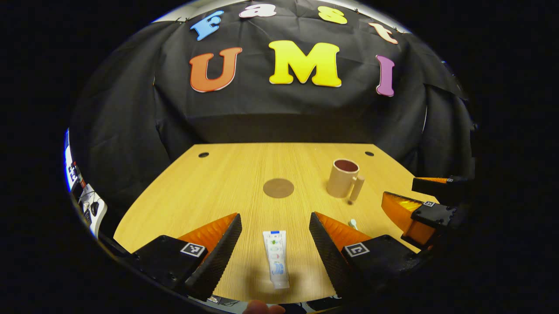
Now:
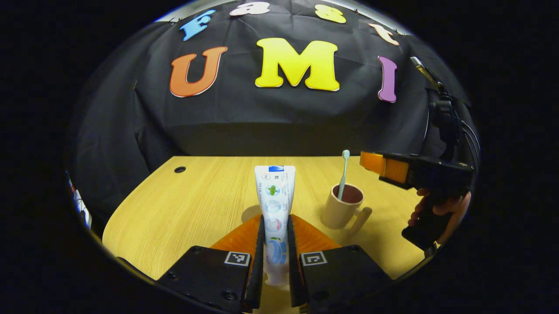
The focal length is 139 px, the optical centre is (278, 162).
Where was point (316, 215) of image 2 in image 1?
[322, 186]
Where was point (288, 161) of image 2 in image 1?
[298, 147]
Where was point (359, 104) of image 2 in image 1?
[360, 98]
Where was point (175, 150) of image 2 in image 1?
[196, 139]
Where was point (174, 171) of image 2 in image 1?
[199, 156]
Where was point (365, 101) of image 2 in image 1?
[364, 96]
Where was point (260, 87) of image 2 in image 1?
[274, 84]
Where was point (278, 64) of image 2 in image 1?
[288, 64]
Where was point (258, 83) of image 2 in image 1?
[272, 80]
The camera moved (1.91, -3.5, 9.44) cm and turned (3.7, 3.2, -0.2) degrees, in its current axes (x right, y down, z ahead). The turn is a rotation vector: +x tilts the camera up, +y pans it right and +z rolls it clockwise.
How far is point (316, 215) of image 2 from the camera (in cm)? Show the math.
Same point in image 1: (322, 186)
Lens distortion: too large to triangulate
Depth by eye ~ 29.9 cm
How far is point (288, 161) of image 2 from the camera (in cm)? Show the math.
Same point in image 1: (298, 147)
Lens distortion: small
With the camera's turn undone = (298, 147) rotated by (-3.7, -3.2, 0.2) degrees = (290, 156)
Shift in y = 156 - 161 = -5 px, too small to triangulate
Depth by eye ~ 55.5 cm
